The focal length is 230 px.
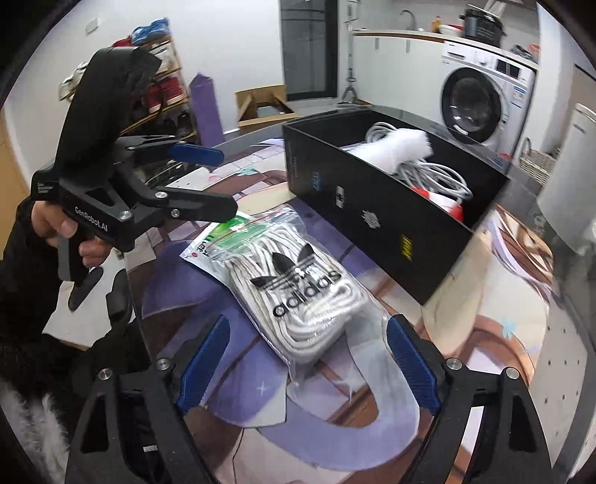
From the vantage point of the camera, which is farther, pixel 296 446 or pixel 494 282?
pixel 494 282

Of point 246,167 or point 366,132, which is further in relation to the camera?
point 246,167

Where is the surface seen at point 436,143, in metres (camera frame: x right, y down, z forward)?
(0.125, -0.112, 0.179)

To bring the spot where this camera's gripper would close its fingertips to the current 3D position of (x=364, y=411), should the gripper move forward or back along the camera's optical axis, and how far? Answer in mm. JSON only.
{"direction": "back", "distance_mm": 23}

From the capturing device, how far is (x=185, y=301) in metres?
0.15

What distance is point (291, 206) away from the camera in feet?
0.72

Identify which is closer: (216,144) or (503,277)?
(503,277)

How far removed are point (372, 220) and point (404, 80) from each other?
1931 millimetres

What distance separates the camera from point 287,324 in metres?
0.12

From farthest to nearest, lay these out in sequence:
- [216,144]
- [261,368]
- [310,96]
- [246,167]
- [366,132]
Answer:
[310,96], [216,144], [246,167], [366,132], [261,368]

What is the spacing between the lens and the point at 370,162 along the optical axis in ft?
0.54

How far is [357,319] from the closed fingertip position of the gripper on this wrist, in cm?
3.5

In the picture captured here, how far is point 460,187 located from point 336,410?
0.651 ft

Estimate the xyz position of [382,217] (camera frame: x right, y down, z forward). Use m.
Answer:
(0.048, -0.026, 0.142)

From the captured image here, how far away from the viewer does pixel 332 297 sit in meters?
0.12

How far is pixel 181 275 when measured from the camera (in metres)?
0.17

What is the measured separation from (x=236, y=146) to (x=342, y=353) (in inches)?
13.63

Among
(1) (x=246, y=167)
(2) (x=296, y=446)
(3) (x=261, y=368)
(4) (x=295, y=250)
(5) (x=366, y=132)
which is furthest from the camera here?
(1) (x=246, y=167)

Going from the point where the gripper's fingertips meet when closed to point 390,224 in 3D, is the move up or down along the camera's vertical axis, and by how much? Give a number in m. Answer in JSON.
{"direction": "up", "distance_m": 0.058}

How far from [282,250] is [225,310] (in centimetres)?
5.9

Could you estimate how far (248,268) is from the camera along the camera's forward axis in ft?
0.47

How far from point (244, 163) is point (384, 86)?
6.562 feet

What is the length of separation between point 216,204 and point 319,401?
0.13 metres

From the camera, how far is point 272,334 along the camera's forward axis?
122mm

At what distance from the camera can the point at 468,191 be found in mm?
156

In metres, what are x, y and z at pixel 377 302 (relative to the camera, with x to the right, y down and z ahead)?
(0.048, 0.031, 0.151)

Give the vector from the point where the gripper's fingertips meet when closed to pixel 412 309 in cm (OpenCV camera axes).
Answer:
(7.1, 0.0, 1.7)
